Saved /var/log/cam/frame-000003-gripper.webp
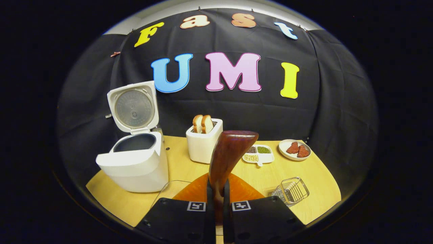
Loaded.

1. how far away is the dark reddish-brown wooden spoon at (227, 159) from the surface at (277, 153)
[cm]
51.2 centimetres
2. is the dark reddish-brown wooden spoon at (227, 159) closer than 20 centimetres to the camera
yep
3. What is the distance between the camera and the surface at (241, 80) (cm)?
60.5 centimetres
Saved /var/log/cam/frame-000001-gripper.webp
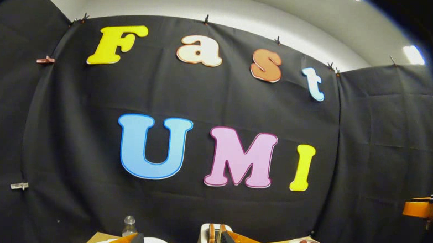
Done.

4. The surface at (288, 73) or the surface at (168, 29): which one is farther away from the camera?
the surface at (288, 73)
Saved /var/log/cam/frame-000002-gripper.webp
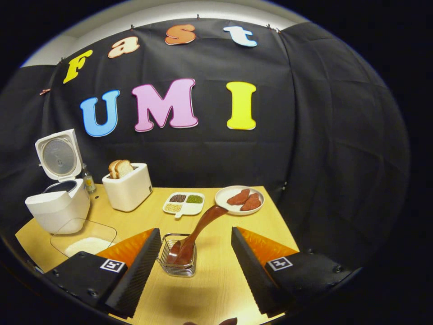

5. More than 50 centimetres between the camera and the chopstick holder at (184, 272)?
nope
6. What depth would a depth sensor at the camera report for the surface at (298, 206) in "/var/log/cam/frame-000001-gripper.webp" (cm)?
83.1 centimetres
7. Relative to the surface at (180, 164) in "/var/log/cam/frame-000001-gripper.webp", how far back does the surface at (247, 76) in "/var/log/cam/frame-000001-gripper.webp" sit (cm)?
17.0 centimetres
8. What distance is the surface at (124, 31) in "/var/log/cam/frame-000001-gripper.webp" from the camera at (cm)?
77.1 centimetres
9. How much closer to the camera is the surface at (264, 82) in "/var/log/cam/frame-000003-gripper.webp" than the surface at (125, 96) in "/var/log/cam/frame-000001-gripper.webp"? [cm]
12.5 centimetres
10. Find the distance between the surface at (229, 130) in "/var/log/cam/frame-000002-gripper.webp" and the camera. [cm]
71.8 centimetres
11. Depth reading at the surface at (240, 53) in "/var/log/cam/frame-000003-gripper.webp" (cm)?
53.8 centimetres
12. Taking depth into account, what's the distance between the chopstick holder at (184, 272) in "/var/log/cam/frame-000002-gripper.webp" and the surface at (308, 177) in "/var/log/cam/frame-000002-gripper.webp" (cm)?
75.9 centimetres
